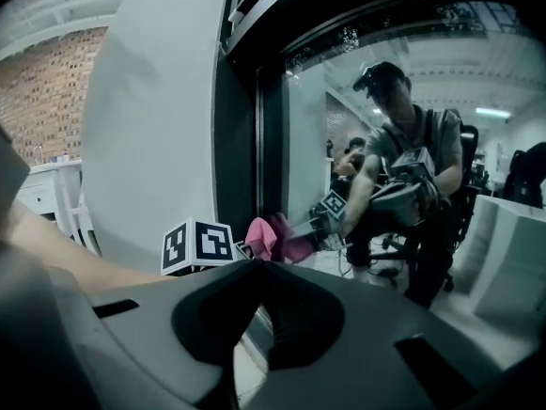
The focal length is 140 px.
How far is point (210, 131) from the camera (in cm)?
26.1
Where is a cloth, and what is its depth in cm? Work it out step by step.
Position in the image: (260, 237)
Opposite edges: (247, 234), (274, 243)
Span in the image = sqrt((274 - 247)**2 + (243 - 234)**2) = 28 px
Actual span ~ 6.3 cm
Depth = focal length * actual span / span in the image = 140 * 6.3 / 28 = 31.5 cm
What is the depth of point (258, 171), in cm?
32.2
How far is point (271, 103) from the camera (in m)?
0.313
